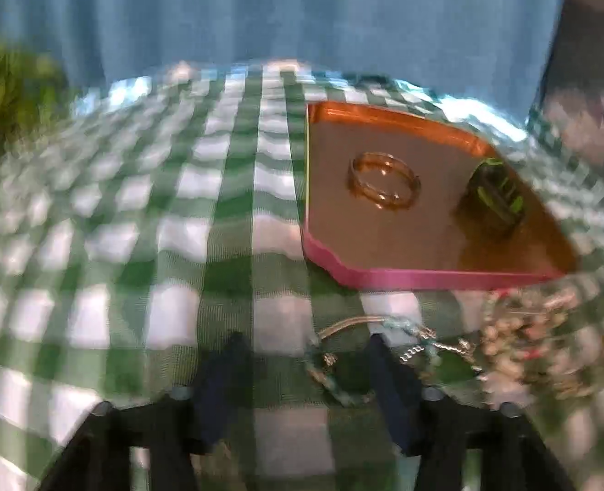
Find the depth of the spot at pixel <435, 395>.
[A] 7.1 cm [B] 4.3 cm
A
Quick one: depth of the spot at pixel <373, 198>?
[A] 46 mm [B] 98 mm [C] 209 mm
C
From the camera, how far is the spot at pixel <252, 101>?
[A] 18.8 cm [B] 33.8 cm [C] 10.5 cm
B
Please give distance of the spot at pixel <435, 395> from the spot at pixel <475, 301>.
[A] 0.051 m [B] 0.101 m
B
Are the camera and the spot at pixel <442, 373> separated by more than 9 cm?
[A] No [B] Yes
B
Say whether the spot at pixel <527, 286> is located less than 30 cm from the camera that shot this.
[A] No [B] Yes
B
